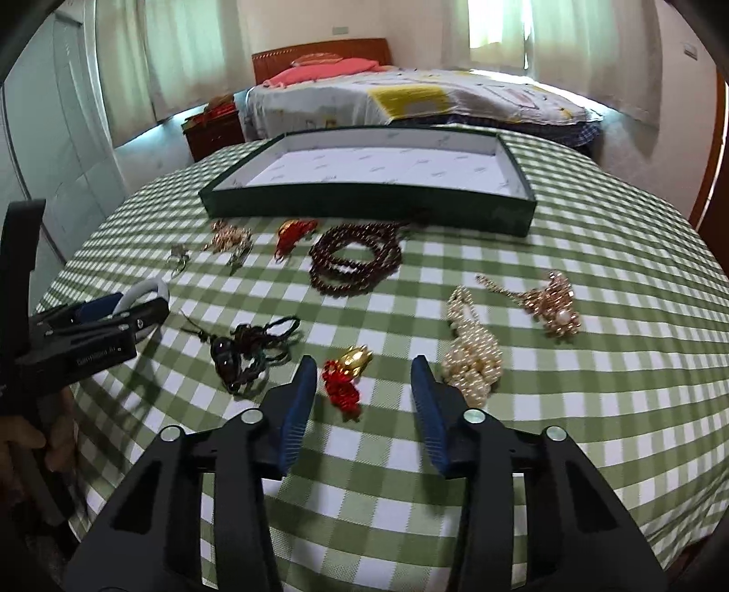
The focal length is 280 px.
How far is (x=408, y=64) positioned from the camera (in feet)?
6.476

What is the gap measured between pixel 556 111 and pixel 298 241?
128.3 cm

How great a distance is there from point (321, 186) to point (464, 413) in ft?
0.659

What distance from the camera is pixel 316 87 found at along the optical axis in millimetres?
728

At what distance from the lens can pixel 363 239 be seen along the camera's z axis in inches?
8.32

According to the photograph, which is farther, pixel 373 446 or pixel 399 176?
pixel 399 176

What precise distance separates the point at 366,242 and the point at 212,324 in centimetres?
12.7

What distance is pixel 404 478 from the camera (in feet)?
0.330

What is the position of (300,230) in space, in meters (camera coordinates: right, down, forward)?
(-0.053, -0.052, 0.223)

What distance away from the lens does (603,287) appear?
0.158 m

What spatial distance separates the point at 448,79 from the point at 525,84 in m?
0.789

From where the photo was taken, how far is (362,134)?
0.364 metres

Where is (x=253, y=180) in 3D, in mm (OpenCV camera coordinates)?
(-149, -153, 337)

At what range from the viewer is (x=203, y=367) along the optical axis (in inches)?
5.83

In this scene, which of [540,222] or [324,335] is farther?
[540,222]

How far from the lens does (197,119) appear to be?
5.096 ft

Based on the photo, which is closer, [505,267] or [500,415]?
[500,415]

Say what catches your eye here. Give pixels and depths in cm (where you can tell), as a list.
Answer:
- dark red bead strand (356, 264)
- bangle (146, 289)
- gold pearl brooch (554, 305): 14.1 cm
- red tassel (346, 374): 13.4 cm
- dark cord bracelet (246, 351)
